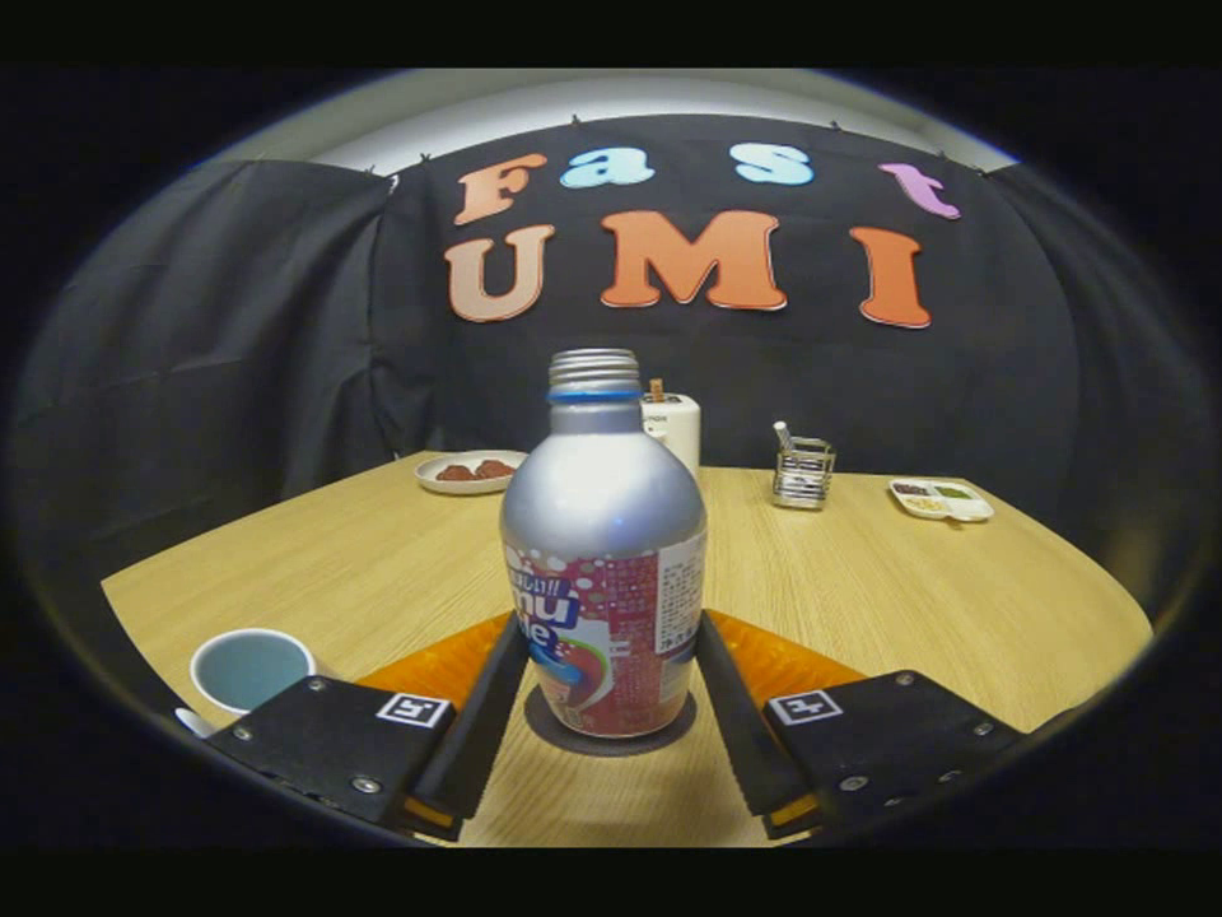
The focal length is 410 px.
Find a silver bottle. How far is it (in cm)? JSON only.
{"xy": [605, 547], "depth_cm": 10.8}
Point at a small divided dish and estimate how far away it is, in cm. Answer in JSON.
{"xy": [941, 499], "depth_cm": 43.3}
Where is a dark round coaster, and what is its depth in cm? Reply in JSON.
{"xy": [619, 746], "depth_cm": 16.0}
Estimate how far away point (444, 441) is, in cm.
99.6
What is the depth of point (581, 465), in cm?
11.6
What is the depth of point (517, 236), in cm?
82.2
